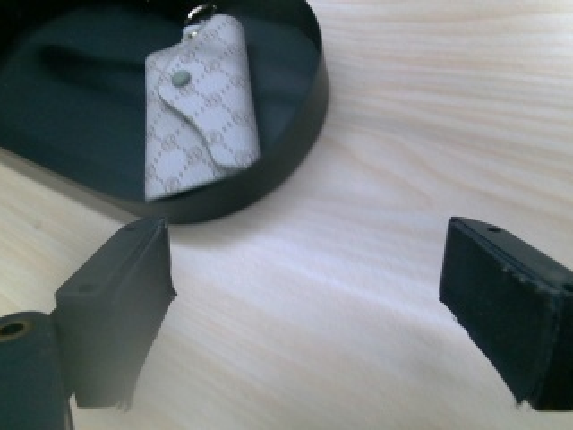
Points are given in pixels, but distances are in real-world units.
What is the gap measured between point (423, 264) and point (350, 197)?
0.045 meters

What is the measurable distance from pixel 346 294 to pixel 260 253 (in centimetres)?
4.5

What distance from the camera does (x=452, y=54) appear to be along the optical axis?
205 mm

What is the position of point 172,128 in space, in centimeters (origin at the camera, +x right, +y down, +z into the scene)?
(-6.0, -4.5, 20.1)

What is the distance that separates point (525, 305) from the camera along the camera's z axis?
72 mm

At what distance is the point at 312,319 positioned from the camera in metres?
0.168

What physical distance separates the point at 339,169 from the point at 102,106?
16.8 cm

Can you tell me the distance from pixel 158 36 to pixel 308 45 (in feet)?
0.372

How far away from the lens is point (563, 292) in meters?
0.066

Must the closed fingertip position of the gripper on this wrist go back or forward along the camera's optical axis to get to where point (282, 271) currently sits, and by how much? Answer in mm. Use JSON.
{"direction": "forward", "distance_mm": 68}

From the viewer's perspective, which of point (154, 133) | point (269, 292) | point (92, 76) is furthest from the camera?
point (92, 76)

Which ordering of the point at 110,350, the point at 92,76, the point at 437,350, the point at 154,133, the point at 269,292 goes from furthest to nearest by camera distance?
the point at 92,76
the point at 154,133
the point at 269,292
the point at 437,350
the point at 110,350

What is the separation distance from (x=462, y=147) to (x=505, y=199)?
31 mm

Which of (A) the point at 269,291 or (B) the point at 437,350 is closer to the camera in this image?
(B) the point at 437,350

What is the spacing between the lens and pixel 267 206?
0.641ft

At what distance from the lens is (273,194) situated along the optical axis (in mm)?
197

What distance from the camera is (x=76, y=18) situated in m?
0.304

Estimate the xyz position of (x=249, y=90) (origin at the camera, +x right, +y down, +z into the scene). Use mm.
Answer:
(-20, -67, 207)

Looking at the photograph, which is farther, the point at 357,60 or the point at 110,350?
the point at 357,60

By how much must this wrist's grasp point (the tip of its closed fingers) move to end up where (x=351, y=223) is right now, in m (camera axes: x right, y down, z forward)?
(0.026, -0.003, 0.069)

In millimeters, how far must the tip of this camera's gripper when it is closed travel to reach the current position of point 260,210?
85

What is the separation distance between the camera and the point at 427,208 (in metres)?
0.176

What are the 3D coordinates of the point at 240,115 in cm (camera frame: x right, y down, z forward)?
(-2.3, -4.9, 19.2)

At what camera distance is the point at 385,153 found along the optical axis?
0.630 feet

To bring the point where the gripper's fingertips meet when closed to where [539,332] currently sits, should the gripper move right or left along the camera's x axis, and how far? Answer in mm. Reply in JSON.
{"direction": "right", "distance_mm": 39}

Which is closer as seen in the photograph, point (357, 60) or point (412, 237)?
point (412, 237)

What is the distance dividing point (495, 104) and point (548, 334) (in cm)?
15.2
